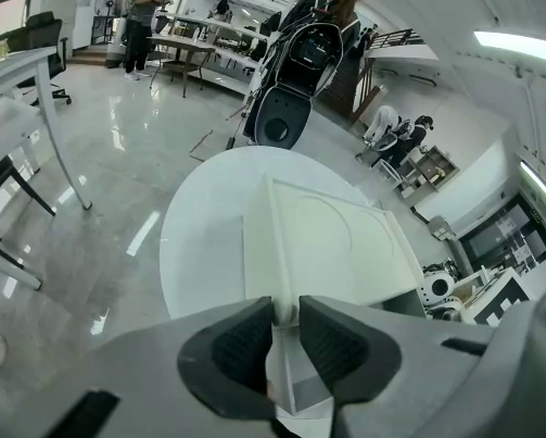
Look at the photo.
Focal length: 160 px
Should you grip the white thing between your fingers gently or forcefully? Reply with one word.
Gently
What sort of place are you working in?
A bright indoor workshop or lab
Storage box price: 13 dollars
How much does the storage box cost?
The storage box costs 13 dollars.
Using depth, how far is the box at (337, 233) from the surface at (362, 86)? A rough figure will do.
around 672 centimeters
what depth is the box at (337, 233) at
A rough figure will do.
around 15 centimeters
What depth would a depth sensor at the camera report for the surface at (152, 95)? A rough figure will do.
around 145 centimeters
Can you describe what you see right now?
My dark gripper fingers are at the edge of a white box-like object on a round white table, with desks, people and equipment in the bright room behind.
